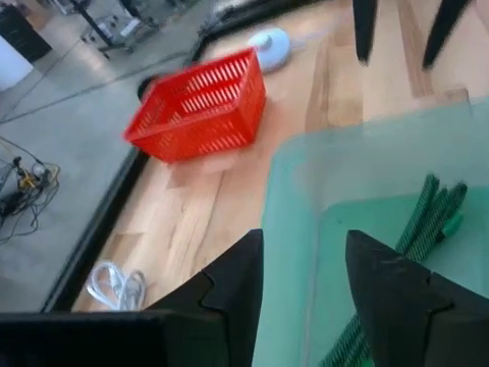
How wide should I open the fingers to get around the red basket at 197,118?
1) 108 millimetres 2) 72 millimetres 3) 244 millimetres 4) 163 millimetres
4) 163 millimetres
